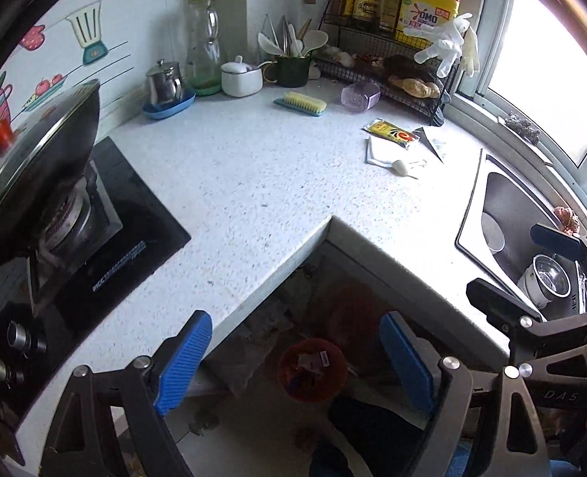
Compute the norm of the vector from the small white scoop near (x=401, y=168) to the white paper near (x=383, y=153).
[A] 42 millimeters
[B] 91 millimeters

A

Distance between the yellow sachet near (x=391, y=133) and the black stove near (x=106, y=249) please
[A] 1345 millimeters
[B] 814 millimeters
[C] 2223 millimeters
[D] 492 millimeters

D

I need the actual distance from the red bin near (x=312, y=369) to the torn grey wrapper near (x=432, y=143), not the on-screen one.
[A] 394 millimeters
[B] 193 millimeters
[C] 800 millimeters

C

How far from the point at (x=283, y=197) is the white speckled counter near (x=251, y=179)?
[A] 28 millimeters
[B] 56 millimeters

B

